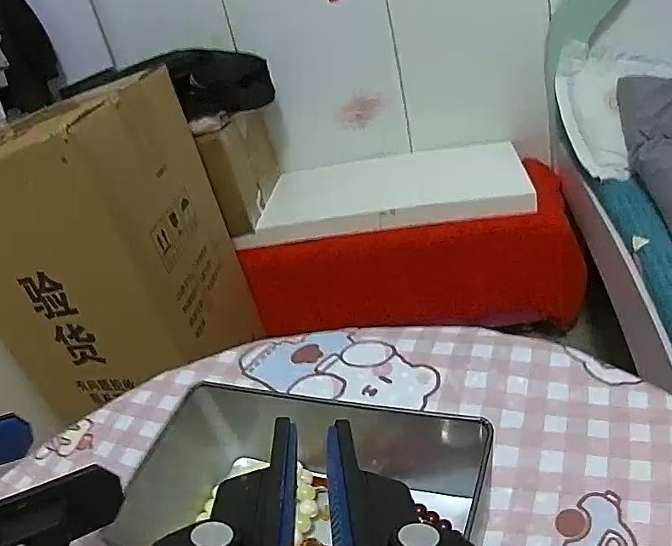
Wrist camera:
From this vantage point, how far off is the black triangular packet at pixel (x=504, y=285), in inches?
Not visible
What is the distance between the camera and the tin at pixel (x=443, y=449), in inches?
8.4
How far from the camera would you say the tall cardboard box at pixel (x=102, y=261) is, in inches?
30.4
Point to the red bench, then give the depth in inches.
(x=409, y=269), 44.8 inches
